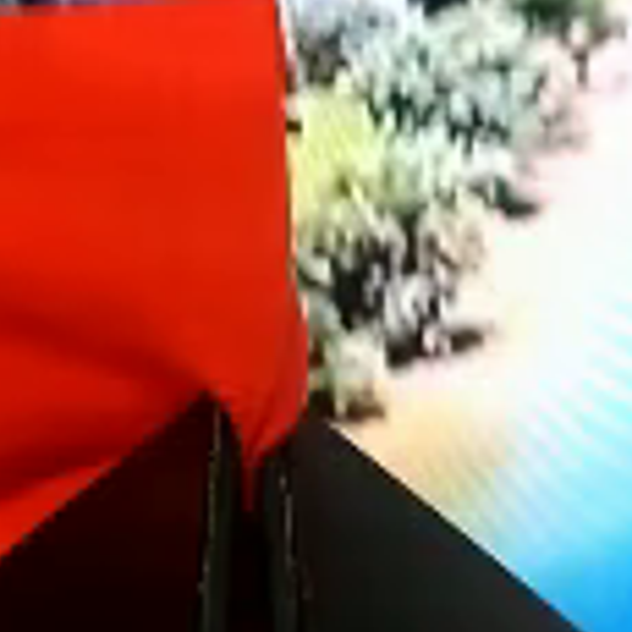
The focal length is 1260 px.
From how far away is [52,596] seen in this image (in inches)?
4.39

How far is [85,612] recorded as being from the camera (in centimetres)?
10.8

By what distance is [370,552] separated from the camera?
12.5 centimetres

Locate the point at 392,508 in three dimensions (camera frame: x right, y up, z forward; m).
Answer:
(0.008, -0.020, 0.137)

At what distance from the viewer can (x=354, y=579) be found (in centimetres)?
12.0

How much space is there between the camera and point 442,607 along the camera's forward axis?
11.4cm

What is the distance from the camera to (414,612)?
0.113 m

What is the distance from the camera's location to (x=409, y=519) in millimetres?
135

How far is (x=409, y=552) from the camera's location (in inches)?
4.93

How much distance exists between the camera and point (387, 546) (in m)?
0.127
